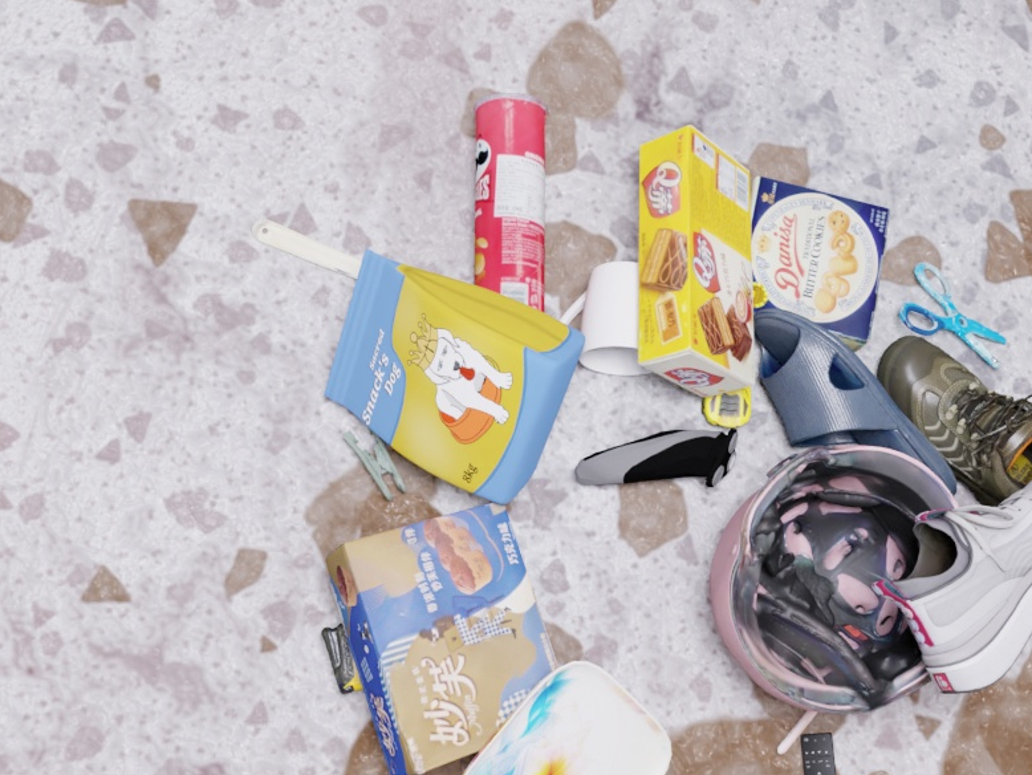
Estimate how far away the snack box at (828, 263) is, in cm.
122.1
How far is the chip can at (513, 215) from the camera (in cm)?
116.4
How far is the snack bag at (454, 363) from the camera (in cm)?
108.5
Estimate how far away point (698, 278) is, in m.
1.117
